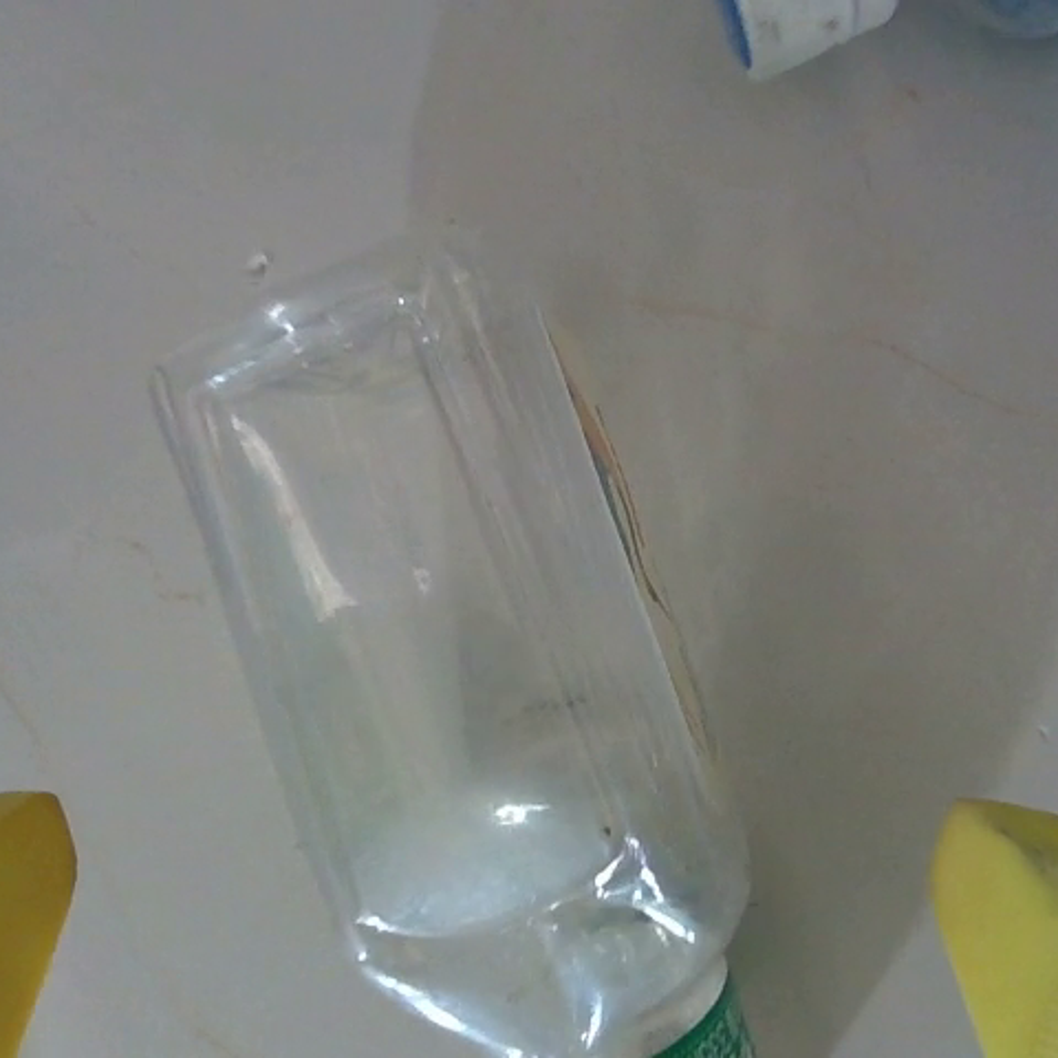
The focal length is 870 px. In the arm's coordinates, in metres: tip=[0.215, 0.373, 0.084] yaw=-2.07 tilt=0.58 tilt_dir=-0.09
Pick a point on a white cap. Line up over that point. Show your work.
White cap: pixel (781, 34)
Spot straight below the gripper: (589, 733)
Gap right in the image ≈ 0.032 m
Gap up in the image ≈ 0.108 m
Image right, in the arm's axes = (cos(yaw), sin(yaw)) = (cos(-2.07), sin(-2.07)) = (-0.479, -0.878)
Image up, in the arm's axes = (-sin(yaw), cos(yaw)) = (0.878, -0.479)
Move = gap right · image right + gap up · image up = 0.032 · (-0.479, -0.878) + 0.108 · (0.878, -0.479) = (0.079, -0.080) m
New position = tip + move = (0.215, 0.373) + (0.079, -0.080) = (0.294, 0.293) m
Distance to move = √(0.079² + (-0.080)²) = 0.112 m
Lined up before the move (within 0.02 m)? 0.112 ≥ 0.02, so no
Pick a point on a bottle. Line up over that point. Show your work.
Bottle: pixel (501, 660)
Spot straight below the gripper: (589, 733)
Gap right in the image ≈ -0.016 m
Gap up in the image ≈ 0.013 m
Image right, in the arm's axes = (cos(yaw), sin(yaw)) = (cos(-2.07), sin(-2.07)) = (-0.479, -0.878)
Image up, in the arm's axes = (-sin(yaw), cos(yaw)) = (0.878, -0.479)
Move = gap right · image right + gap up · image up = -0.016 · (-0.479, -0.878) + 0.013 · (0.878, -0.479) = (0.019, 0.008) m
New position = tip + move = (0.215, 0.373) + (0.019, 0.008) = (0.234, 0.381) m
Distance to move = √(0.019² + 0.008²) = 0.021 m
Lined up before the move (within 0.02 m)? 0.021 ≥ 0.02, so no
